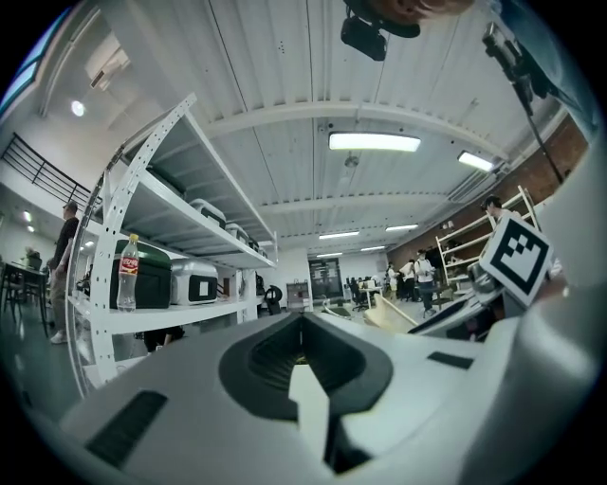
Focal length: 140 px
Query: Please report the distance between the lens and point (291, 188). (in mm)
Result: 2592 mm
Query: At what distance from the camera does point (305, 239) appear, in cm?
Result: 491.1 cm
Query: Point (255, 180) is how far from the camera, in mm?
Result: 2252 mm
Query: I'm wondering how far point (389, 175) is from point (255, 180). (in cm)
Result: 247.5 cm
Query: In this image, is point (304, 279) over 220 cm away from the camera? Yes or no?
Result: Yes
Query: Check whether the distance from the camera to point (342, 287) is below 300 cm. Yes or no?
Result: No
